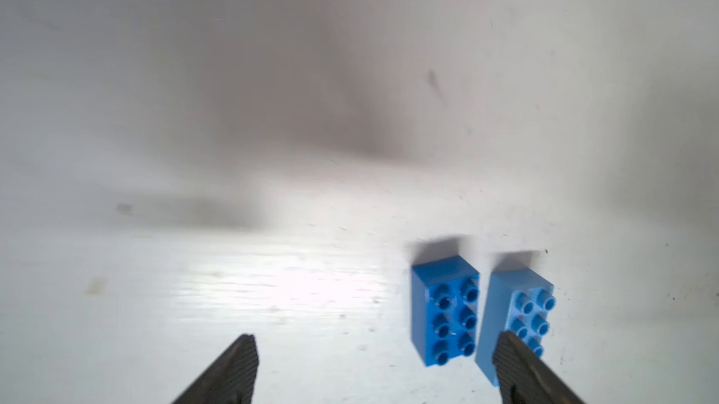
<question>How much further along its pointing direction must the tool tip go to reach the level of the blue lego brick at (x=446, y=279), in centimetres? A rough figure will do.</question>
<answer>5 cm.</answer>
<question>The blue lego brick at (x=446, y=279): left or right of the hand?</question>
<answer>Right.</answer>
